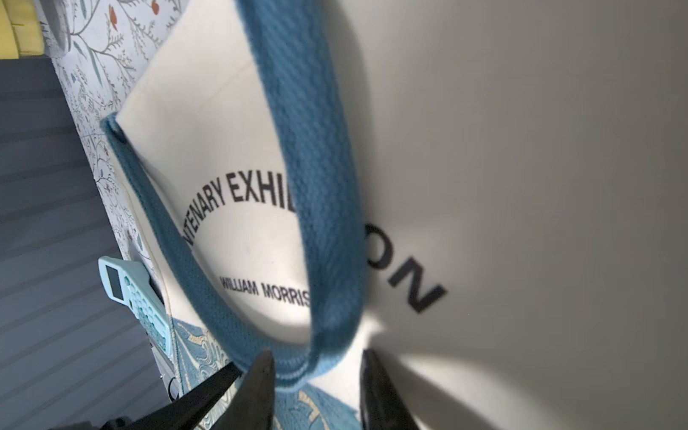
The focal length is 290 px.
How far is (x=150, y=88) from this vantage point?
0.128 metres

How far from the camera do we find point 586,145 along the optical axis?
51 millimetres

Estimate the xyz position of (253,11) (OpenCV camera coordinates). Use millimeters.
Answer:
(-21, -44, 62)

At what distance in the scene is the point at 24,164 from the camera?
41.0 centimetres

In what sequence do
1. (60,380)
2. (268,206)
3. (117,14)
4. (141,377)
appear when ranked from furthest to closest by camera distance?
(141,377) → (60,380) → (117,14) → (268,206)

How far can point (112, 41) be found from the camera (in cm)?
20.6

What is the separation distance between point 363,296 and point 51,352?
2.358ft

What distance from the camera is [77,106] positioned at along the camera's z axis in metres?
0.360

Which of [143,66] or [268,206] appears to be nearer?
[268,206]

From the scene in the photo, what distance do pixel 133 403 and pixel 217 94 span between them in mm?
834

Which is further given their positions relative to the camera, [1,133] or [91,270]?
[91,270]

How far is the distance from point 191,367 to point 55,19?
35.5 centimetres

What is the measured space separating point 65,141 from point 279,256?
0.577m

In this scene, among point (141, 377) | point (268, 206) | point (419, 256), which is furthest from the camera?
point (141, 377)

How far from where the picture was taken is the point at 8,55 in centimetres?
25.6

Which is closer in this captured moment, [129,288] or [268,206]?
[268,206]

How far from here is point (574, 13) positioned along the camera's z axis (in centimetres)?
4.7

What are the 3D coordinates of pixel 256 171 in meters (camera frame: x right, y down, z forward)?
(-0.031, -0.014, 0.096)

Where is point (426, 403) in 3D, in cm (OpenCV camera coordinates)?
(2.4, 5.2, 9.0)

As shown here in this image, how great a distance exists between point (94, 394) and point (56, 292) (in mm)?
234

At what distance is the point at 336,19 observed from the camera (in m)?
0.060

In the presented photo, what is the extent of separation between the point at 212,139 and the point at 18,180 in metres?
0.562

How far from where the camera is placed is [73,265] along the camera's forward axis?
49.2 centimetres
